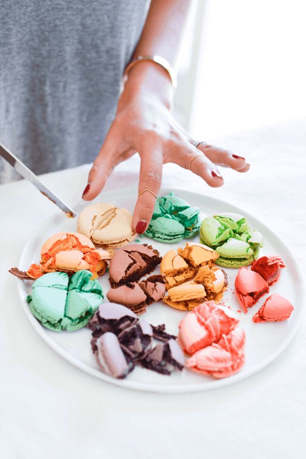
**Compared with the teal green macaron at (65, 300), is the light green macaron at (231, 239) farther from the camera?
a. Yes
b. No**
a.

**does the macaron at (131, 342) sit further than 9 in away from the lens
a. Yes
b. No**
a.

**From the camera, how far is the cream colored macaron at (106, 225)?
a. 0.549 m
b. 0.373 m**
b.

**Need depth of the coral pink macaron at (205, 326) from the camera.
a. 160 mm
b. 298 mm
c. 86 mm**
b.

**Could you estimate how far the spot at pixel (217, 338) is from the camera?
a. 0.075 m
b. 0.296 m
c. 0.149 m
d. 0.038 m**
b.

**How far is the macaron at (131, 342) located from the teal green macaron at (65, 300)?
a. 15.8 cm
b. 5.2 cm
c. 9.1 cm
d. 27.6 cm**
b.

